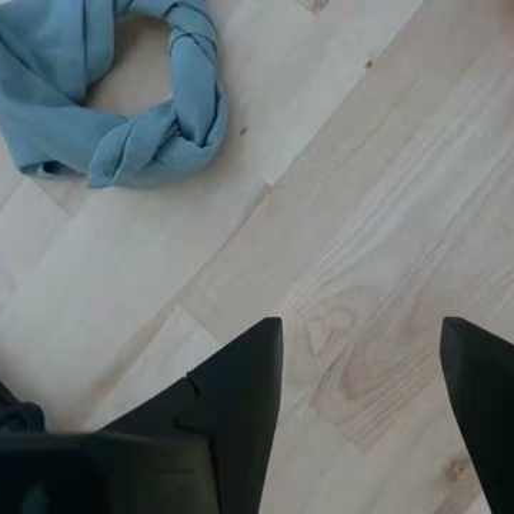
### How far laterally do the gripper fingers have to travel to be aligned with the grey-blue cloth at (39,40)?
Left 18.4 centimeters

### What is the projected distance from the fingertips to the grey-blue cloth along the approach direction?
21.1 centimeters

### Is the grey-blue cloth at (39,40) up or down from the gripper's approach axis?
Up

